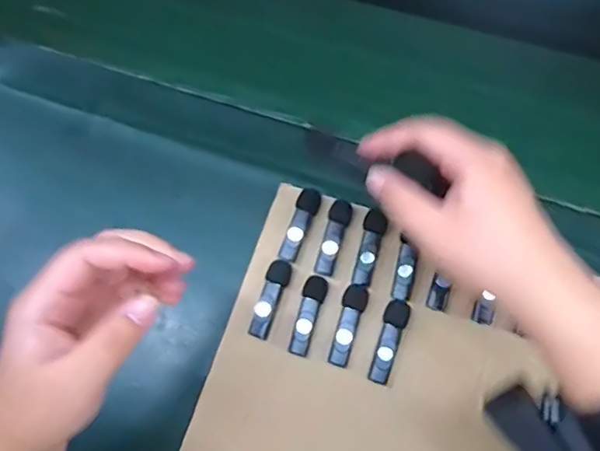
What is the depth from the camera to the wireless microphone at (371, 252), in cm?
44.9
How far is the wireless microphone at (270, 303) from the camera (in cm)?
44.6
